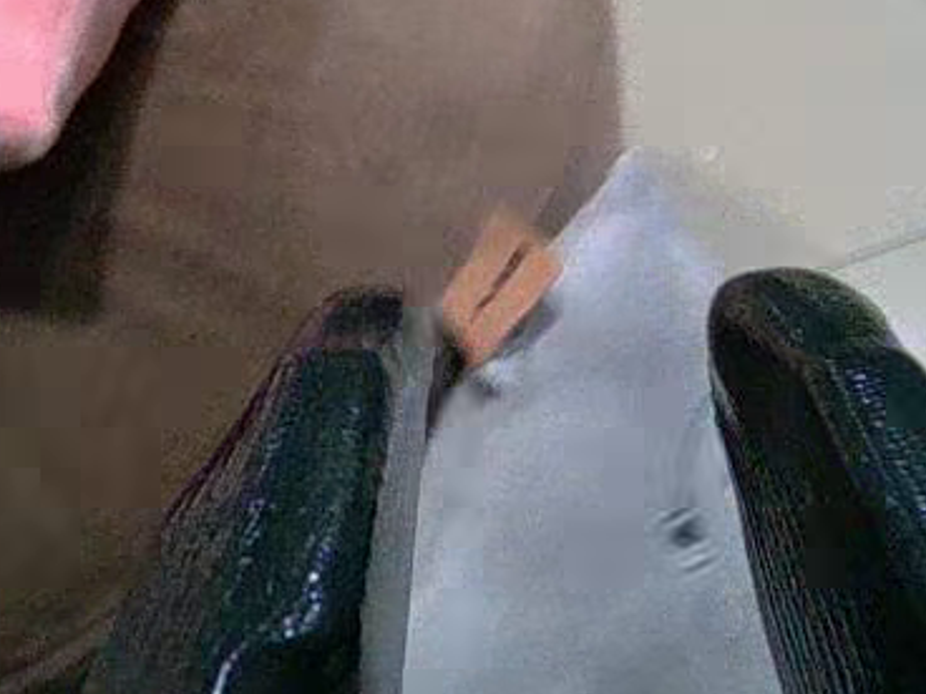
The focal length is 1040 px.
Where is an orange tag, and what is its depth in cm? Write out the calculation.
Position in the image: (509, 275)
Opposite edges: (456, 337), (534, 233)
Span in pixels = sqrt((534 - 456)**2 + (337 - 233)**2) = 130 px
Actual span ~ 4.5 cm
Depth = focal length * actual span / span in pixels = 1040 * 4.5 / 130 = 36.0 cm
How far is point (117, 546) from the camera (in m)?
0.319
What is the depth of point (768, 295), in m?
0.092
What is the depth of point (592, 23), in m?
0.507
